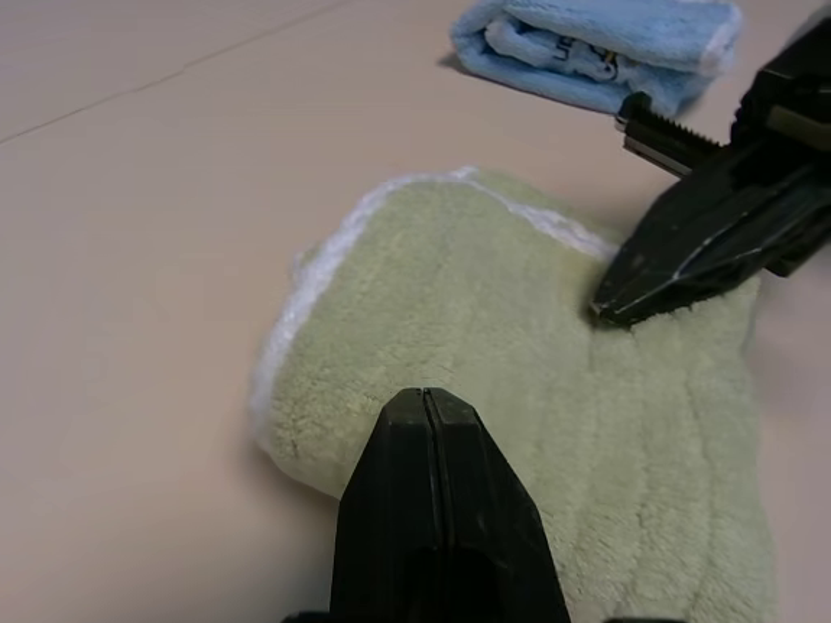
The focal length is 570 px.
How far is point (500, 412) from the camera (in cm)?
13.9
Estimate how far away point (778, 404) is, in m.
0.19
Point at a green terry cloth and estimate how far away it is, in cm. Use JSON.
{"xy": [655, 418], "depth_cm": 14.9}
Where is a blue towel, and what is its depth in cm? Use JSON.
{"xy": [588, 54], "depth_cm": 34.4}
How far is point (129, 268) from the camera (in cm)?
23.6
